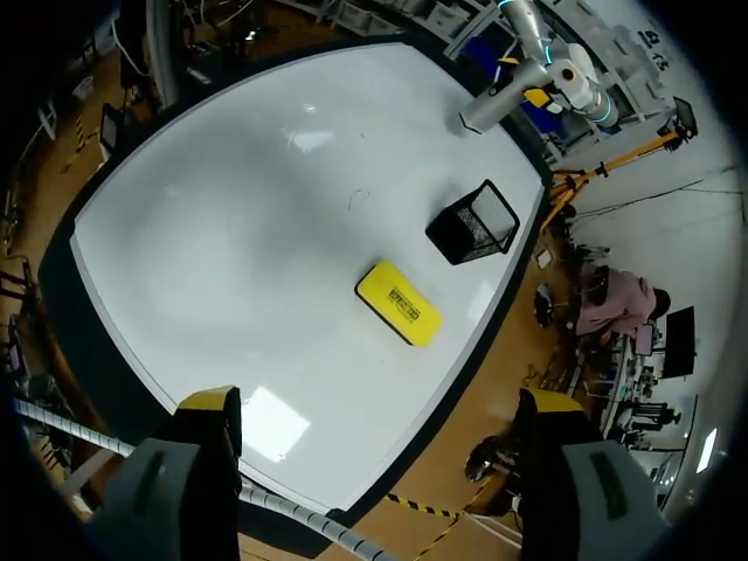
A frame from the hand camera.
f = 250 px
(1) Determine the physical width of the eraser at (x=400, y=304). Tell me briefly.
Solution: Looks like 54 millimeters.
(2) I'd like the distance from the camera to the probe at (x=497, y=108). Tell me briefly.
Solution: About 282 millimeters.
